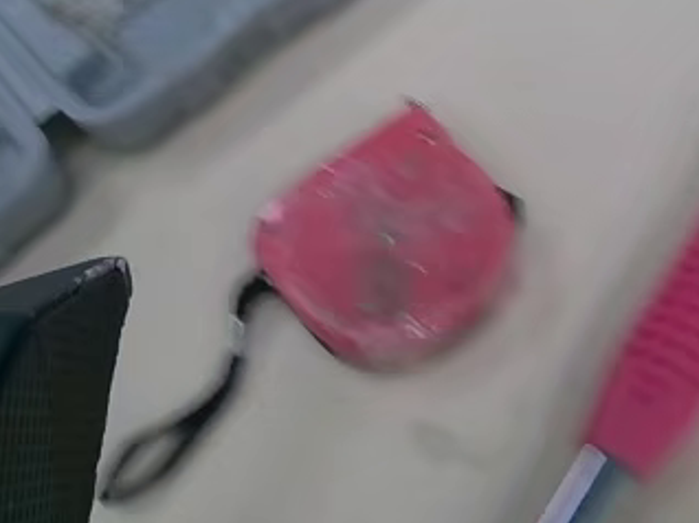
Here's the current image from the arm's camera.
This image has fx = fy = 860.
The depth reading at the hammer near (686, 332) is eighteen centimetres.
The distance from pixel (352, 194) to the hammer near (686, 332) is eight centimetres.
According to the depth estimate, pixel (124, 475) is twenty centimetres from the camera.
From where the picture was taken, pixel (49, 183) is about twenty-four centimetres away.
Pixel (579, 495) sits seventeen centimetres from the camera.
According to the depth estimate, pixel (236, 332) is twenty-one centimetres from the camera.
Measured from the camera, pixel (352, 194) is twenty-one centimetres away.
